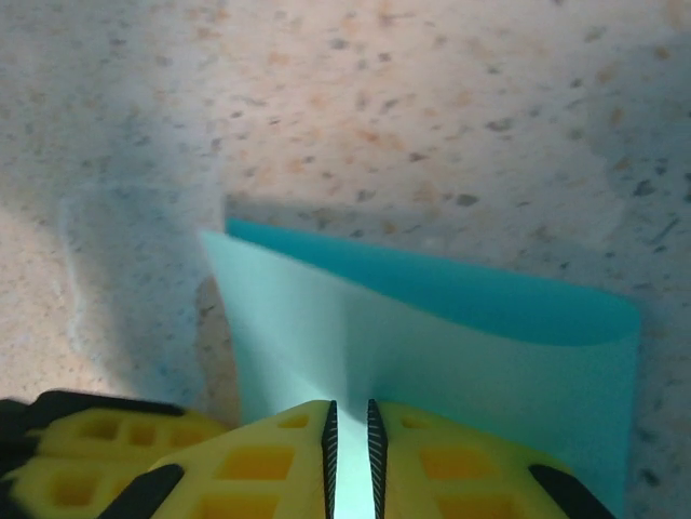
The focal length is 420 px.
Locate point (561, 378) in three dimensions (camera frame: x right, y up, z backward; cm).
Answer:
(3.6, -1.9, -7.0)

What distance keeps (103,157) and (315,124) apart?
0.090m

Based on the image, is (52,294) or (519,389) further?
(52,294)

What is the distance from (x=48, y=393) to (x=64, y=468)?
0.033 m

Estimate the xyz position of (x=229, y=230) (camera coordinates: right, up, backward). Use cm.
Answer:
(-3.1, 0.9, -11.0)

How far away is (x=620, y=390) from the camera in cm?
6.5

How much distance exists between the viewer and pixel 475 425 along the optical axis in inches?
3.21

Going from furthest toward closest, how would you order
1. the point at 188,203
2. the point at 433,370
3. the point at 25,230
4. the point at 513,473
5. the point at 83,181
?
1. the point at 25,230
2. the point at 83,181
3. the point at 188,203
4. the point at 433,370
5. the point at 513,473

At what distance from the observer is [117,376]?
175 millimetres

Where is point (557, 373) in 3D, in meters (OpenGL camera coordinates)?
(0.035, -0.018, -0.070)

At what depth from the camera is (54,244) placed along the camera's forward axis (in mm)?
179

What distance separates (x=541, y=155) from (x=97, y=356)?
0.189 meters

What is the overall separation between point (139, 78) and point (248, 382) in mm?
91

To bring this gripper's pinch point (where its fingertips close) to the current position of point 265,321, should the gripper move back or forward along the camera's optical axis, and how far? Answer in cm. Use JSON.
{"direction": "forward", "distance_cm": 1.8}

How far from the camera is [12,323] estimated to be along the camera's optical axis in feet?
0.795

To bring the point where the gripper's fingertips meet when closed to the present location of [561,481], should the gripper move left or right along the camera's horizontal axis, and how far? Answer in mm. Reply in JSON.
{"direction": "right", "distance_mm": 29}

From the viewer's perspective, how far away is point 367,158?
81mm

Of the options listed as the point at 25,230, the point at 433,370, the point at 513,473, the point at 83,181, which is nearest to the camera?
the point at 513,473

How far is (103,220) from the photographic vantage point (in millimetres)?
148

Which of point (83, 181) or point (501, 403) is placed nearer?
point (501, 403)

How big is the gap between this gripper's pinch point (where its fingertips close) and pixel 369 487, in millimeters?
24

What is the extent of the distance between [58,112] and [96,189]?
3.1 cm

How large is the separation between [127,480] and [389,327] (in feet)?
0.238

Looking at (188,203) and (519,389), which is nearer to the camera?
(519,389)

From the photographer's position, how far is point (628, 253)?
60 millimetres

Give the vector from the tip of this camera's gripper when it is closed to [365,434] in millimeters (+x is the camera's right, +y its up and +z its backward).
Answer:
(3, -6, -7)

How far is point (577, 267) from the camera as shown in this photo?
0.065 meters
